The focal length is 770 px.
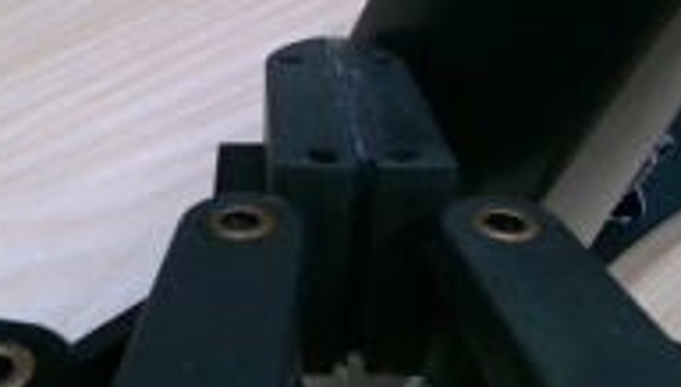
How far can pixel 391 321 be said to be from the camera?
0.09m

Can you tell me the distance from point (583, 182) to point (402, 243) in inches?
1.65

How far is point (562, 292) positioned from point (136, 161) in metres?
0.19

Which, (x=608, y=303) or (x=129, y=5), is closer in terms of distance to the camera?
(x=608, y=303)

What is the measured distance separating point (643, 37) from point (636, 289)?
0.18 meters

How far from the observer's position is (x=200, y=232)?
0.246 ft

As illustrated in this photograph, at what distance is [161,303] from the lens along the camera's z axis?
0.07 metres

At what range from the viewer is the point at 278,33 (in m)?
0.29

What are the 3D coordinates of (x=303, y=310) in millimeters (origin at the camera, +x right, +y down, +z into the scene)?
(-4, 11, 76)

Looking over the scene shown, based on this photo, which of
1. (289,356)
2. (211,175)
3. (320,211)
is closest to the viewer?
(289,356)

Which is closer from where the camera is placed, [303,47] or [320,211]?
[320,211]

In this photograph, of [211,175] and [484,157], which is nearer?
[484,157]

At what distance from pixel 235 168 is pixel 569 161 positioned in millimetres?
43

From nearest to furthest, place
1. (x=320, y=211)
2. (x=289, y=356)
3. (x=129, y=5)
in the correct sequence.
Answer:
(x=289, y=356) < (x=320, y=211) < (x=129, y=5)

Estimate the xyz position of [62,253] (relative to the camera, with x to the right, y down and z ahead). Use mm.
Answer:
(-81, 18, 221)

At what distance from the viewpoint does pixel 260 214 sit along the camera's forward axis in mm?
78

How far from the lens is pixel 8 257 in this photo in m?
0.22

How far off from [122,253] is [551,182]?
15.3 centimetres

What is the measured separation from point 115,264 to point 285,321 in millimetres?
170

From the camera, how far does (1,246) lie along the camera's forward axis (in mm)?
219

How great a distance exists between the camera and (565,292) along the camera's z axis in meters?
0.07

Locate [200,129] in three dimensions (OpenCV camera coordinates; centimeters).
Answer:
(-4.7, -2.1, 25.4)

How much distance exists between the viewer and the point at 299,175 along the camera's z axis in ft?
0.28
